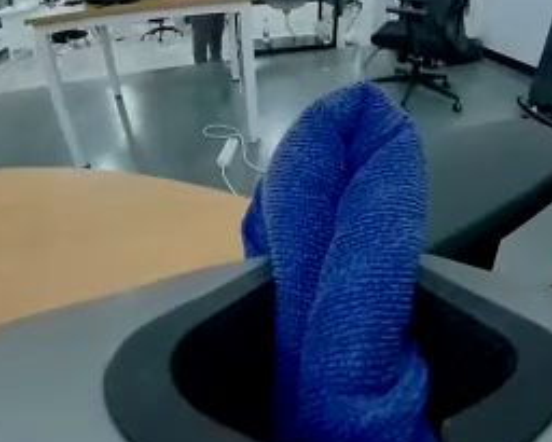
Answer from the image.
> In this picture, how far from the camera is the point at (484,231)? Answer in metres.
0.156 metres
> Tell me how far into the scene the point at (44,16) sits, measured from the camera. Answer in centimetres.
106.6 centimetres
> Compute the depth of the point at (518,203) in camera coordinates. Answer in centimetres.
16.3 centimetres
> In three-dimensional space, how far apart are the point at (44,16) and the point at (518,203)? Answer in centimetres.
165.2 centimetres
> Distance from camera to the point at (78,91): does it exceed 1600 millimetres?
yep
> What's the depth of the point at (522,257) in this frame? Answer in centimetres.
101.3 centimetres
